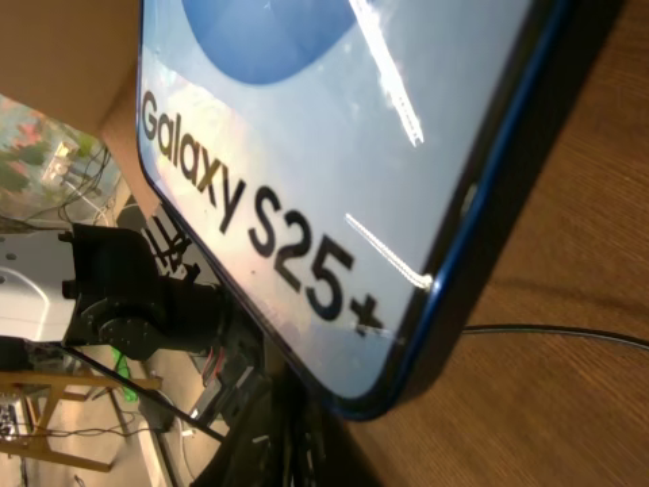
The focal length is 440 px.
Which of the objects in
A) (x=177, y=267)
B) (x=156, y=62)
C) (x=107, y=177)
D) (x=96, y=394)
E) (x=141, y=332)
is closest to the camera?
(x=156, y=62)

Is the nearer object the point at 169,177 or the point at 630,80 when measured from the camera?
the point at 169,177

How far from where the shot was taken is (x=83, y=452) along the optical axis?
6.438 ft

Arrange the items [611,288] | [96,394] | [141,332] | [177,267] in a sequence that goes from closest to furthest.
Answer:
1. [611,288]
2. [141,332]
3. [177,267]
4. [96,394]

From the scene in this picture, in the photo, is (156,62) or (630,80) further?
(630,80)

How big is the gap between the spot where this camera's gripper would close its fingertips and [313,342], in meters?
0.052

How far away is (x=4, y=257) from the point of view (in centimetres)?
26.3

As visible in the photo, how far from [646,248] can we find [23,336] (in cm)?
38.8

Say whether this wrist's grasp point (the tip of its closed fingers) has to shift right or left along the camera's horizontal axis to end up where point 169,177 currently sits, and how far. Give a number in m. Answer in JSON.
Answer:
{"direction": "left", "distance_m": 0.021}

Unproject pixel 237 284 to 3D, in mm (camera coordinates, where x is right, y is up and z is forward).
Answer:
(-12, -6, 60)

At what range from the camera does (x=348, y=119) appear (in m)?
0.042

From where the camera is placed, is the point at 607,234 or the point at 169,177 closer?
the point at 169,177

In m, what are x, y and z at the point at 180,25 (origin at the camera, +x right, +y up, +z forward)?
(-0.022, 0.034, 0.066)

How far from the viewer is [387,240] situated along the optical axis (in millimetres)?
40

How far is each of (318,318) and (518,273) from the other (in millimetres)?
271

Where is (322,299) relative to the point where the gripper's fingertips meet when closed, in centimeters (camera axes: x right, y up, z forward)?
(0.6, 2.9, -4.8)

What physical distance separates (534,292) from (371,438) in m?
0.151

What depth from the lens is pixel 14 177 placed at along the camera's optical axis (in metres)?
2.273

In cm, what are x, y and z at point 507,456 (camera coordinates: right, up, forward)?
(10.7, -12.5, 26.4)

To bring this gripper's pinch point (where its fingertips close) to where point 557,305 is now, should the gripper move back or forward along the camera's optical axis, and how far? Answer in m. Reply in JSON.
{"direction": "forward", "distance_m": 0.175}

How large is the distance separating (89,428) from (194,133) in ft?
7.821

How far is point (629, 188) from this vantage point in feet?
0.866

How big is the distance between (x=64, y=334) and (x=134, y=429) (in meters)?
1.770

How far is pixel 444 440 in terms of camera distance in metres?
0.287

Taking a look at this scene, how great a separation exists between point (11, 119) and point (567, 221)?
2640 millimetres

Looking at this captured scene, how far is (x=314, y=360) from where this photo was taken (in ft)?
0.160

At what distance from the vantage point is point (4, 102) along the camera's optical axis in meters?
2.092
